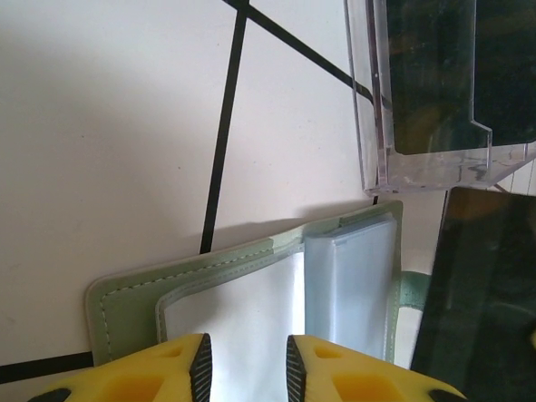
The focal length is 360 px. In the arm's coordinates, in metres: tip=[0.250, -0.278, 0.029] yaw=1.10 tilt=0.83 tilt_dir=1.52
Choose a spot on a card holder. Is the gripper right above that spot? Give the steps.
Card holder: at (254, 299)
Where the gripper would land: (209, 330)
Error right in the picture ≈ 0.019 m
Error up in the picture ≈ 0.004 m
Picture right, in the arm's axes = (cos(yaw), sin(yaw)) = (cos(1.10), sin(1.10)) = (0.454, 0.891)
Picture up, in the arm's axes = (-sin(yaw), cos(yaw)) = (-0.891, 0.454)
Move = error right × picture right + error up × picture up = 0.019 × (0.454, 0.891) + 0.004 × (-0.891, 0.454) = (0.005, 0.019) m
Goal = tip + move = (0.250, -0.278) + (0.005, 0.019) = (0.255, -0.259) m
Distance to move = √(0.005² + 0.019²) = 0.01965 m
Lined up (within 0.02 m)? 0.01965 < 0.02, so yes
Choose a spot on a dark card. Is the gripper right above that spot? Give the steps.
Dark card: at (476, 289)
Where the gripper would land: (209, 330)
Error right in the picture ≈ 0.090 m
Error up in the picture ≈ 0.001 m
Picture right, in the arm's axes = (cos(yaw), sin(yaw)) = (cos(1.10), sin(1.10)) = (0.454, 0.891)
Picture up, in the arm's axes = (-sin(yaw), cos(yaw)) = (-0.891, 0.454)
Move = error right × picture right + error up × picture up = 0.090 × (0.454, 0.891) + 0.001 × (-0.891, 0.454) = (0.040, 0.081) m
Goal = tip + move = (0.250, -0.278) + (0.040, 0.081) = (0.290, -0.197) m
Distance to move = √(0.040² + 0.081²) = 0.090 m
Lined up (within 0.02 m)? 0.090 ≥ 0.02, so no
